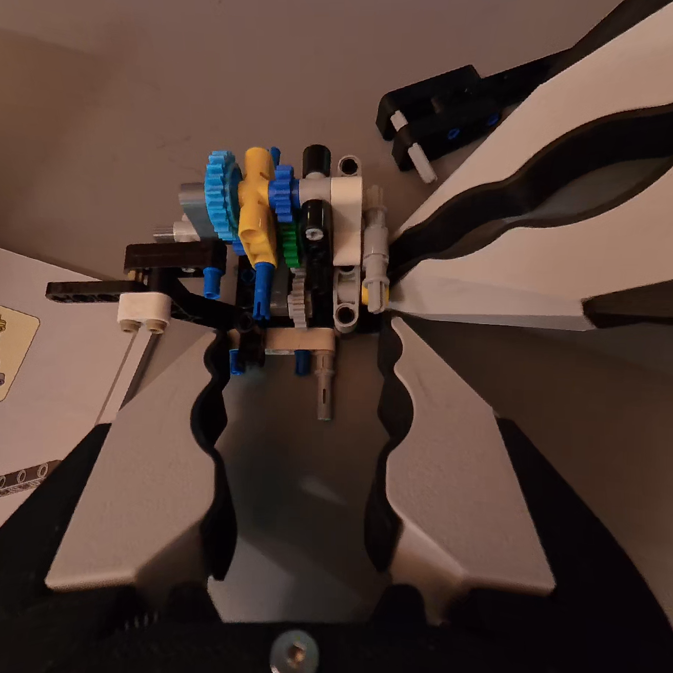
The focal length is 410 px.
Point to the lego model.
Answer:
(278, 235)

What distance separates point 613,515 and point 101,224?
21.7cm

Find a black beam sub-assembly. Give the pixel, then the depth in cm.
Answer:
(433, 117), 16.3 cm

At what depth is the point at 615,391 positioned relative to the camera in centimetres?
14.6

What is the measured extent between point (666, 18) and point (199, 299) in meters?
0.131

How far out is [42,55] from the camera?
200 millimetres

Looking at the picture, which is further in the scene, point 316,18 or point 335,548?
point 316,18

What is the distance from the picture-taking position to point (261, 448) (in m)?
0.142

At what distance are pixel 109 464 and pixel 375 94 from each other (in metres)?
0.178

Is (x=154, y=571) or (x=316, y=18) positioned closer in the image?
(x=154, y=571)

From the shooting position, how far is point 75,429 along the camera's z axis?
14.2cm

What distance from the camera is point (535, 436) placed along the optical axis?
0.466ft

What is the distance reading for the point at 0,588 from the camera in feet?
0.175

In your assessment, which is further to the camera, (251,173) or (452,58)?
(452,58)

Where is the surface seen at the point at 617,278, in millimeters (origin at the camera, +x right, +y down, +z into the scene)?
(56, -11, 91)

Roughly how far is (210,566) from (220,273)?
80 millimetres

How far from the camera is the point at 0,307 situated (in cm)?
15.7

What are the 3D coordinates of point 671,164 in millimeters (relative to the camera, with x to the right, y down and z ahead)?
(64, -32, 91)

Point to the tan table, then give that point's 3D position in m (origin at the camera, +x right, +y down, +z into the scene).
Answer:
(289,16), at (-0.023, -0.143, 0.202)

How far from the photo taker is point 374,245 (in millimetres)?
123
